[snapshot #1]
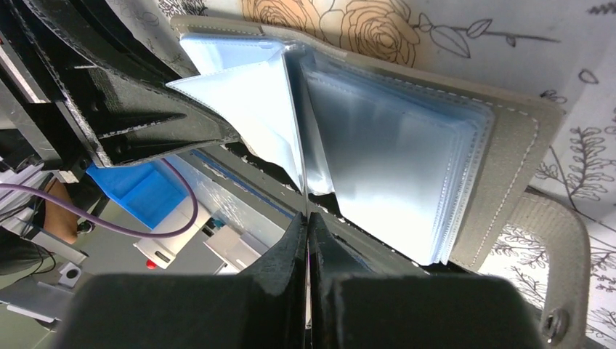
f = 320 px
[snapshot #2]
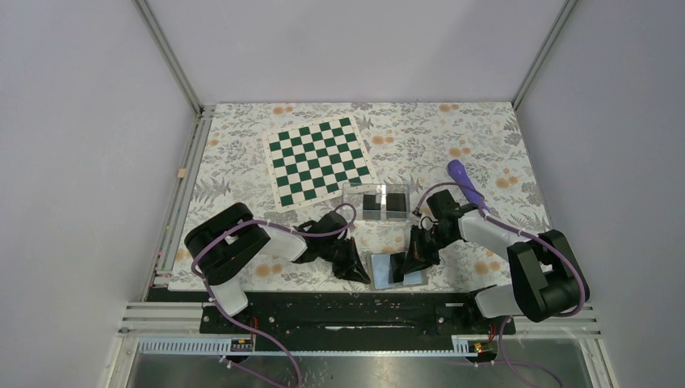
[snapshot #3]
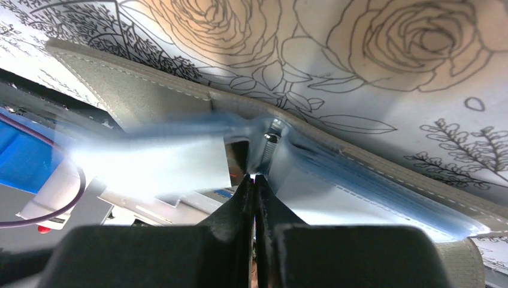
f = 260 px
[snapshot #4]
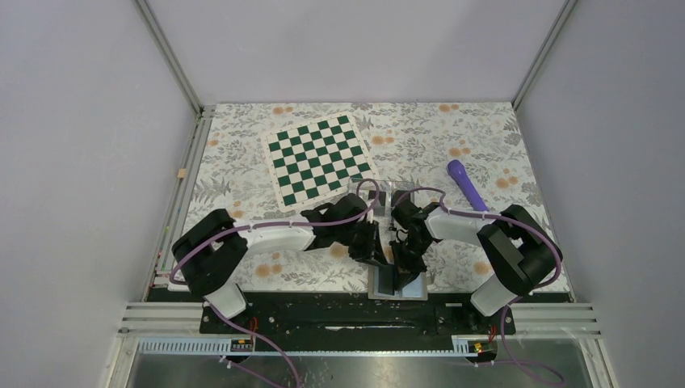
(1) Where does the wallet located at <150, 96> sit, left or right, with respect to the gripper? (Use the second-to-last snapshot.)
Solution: left
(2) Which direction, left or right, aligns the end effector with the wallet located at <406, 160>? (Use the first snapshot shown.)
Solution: right
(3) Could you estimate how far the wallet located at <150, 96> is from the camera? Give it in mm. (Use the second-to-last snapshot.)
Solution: approximately 94 mm
